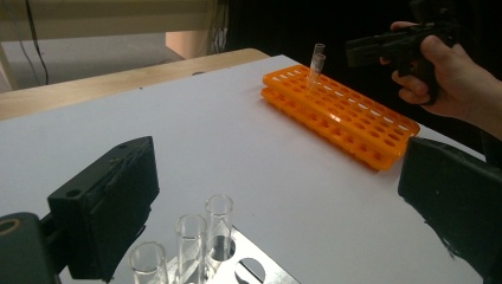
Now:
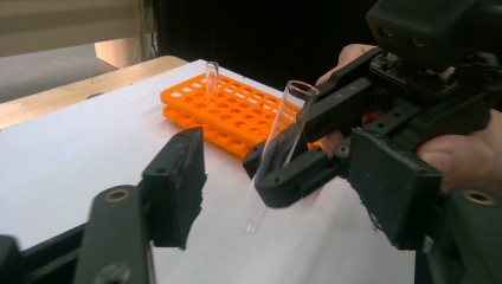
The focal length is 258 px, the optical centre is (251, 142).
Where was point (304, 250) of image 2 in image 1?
[384, 218]
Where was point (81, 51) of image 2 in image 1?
[153, 38]
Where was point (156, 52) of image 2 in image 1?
[220, 47]
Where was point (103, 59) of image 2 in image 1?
[171, 48]
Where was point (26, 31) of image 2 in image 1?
[120, 16]
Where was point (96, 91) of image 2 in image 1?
[198, 70]
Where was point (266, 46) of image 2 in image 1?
[331, 52]
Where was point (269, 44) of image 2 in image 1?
[334, 50]
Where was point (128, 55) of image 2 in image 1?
[195, 46]
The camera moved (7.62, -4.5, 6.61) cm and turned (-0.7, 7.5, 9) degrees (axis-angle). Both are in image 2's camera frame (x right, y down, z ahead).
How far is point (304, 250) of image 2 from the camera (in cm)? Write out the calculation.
Same point in image 1: (384, 218)
Lens distortion: small
Corrected for the turn = (384, 218) rotated by (0.7, -7.5, -9) degrees = (353, 192)
Parallax in y = 192 − 250 = -58 px
Pixels from centre = 192 − 142 = 50 px
Depth = (focal length × move down − pixels from centre × move ahead) ÷ parallax = (258 × (-4.5) − 50 × 6.61) ÷ (-58) = (-1161 − 330.5) ÷ (-58) = -1491.5 ÷ (-58) = 25.7 cm
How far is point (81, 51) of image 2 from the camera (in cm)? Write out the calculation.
Same point in image 1: (153, 38)
Lens distortion: small
Corrected for the turn = (153, 38) rotated by (0.7, -7.5, -9) degrees = (95, 48)
Parallax in x = 95 − 81 = 14 px
Pixels from centre = 95 − 251 = -156 px
Depth = (focal length × move right − pixels from centre × move ahead) ÷ parallax = (258 × 7.62 − (-156) × 6.61) ÷ 14 = (1965.96 − (-1031.16)) ÷ 14 = 2997.12 ÷ 14 = 214.1 cm
